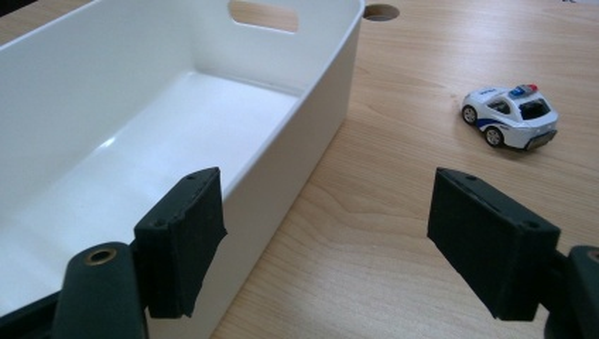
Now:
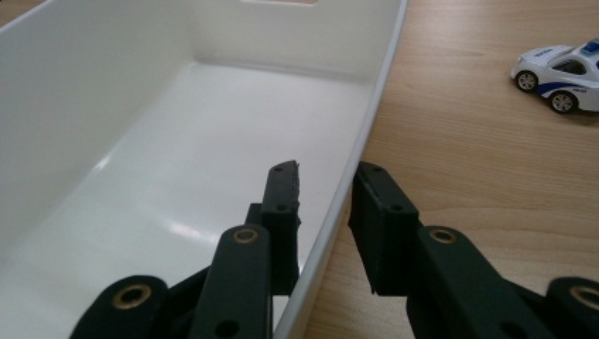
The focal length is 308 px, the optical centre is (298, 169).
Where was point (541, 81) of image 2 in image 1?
[479, 116]
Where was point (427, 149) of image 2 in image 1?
[368, 162]
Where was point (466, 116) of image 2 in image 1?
[411, 139]
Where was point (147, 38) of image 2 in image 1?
[155, 42]
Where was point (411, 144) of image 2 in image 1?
[356, 157]
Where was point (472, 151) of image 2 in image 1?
[406, 169]
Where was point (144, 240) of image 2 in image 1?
[121, 206]
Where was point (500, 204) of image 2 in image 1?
[414, 215]
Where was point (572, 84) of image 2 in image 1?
[500, 121]
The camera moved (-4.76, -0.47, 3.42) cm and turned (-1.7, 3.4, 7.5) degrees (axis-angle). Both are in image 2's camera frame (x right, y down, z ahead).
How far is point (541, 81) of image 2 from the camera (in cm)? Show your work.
Match in image 1: (479, 116)
Lens distortion: small
Without the rotation = (479, 116) rotated by (1.7, -3.4, -7.5) degrees = (448, 87)
Disparity in x = 448 - 541 = -93 px
Pixels from centre = 448 - 298 = 150 px
Depth = (focal length * move right - pixels from centre * move ahead) / disparity = (308 * (-4.76) - 150 * 3.42) / (-93) = (-1466.08 - 513) / (-93) = -1979.08 / (-93) = 21.3 cm
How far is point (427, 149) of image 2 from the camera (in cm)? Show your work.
Match in image 1: (368, 162)
Lens distortion: small
Without the rotation = (368, 162) rotated by (1.7, -3.4, -7.5) degrees = (347, 145)
Disparity in x = 347 - 427 = -80 px
Pixels from centre = 347 - 298 = 49 px
Depth = (focal length * move right - pixels from centre * move ahead) / disparity = (308 * (-4.76) - 49 * 3.42) / (-80) = (-1466.08 - 167.58) / (-80) = -1633.66 / (-80) = 20.4 cm
